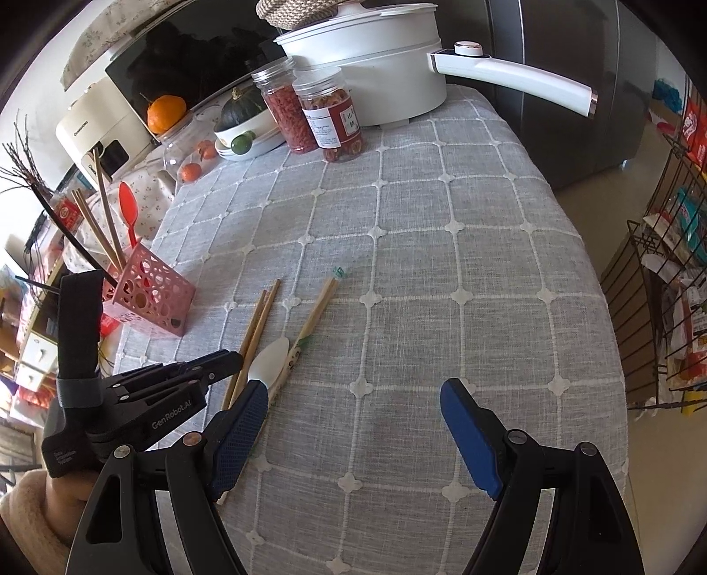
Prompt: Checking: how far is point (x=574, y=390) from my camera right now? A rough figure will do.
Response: approximately 14 cm

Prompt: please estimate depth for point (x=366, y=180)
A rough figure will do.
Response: approximately 28 cm

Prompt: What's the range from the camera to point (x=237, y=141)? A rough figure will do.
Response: approximately 30 cm

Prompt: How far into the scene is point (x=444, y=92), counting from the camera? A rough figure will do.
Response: approximately 29 cm

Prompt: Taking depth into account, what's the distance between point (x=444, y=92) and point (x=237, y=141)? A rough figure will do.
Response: approximately 31 cm

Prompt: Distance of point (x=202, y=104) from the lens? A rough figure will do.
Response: approximately 38 cm

